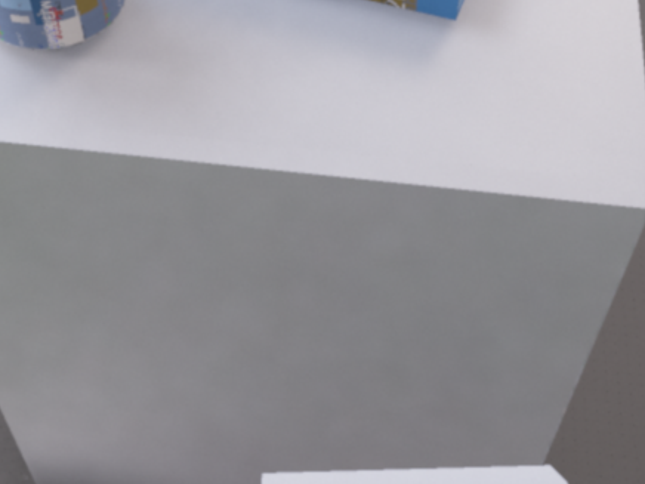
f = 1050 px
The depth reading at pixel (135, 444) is 64 centimetres.
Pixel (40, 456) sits 67 centimetres from the camera.
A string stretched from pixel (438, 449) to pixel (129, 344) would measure 18 centimetres.
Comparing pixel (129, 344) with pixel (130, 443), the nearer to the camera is pixel (129, 344).
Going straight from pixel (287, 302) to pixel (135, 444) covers 20 centimetres.
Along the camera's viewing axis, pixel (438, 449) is 59 centimetres out.
